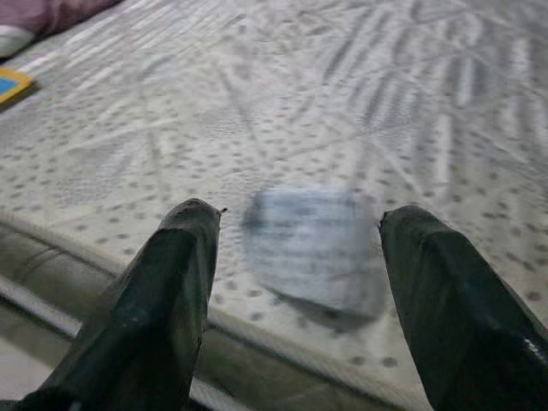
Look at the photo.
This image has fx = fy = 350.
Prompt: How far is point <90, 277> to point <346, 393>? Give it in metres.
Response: approx 0.191 m

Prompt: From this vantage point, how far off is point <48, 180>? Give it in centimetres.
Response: 31.6 cm, roughly.

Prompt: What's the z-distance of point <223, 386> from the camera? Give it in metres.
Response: Looks like 0.226 m.

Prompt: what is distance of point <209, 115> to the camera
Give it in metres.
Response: 0.360 m.

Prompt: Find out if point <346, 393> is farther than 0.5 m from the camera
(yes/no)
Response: No.

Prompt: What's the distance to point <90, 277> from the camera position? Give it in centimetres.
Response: 25.3 cm, roughly.

